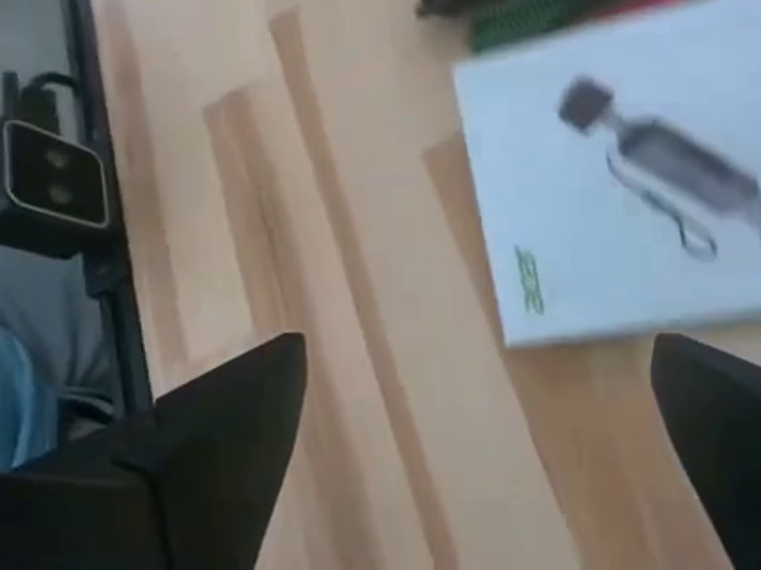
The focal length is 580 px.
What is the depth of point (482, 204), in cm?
16.9
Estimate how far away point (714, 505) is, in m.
0.088
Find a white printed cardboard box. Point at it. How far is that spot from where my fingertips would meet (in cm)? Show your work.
Where the fingertips would meet: pixel (484, 353), depth: about 10.9 cm
White printed cardboard box: pixel (714, 172), depth: about 15.1 cm
Forward = object depth - fingertip depth = 15.1 - 10.9 = 4.2 cm
Right of the fingertips: about 6.5 cm
Down from the fingertips: about -4.0 cm
Total distance = sqrt(forward^2 + right^2 + down^2) = sqrt(4.2^2 + 6.5^2 + (-4.0)^2) = 8.7 cm
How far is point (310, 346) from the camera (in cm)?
21.5
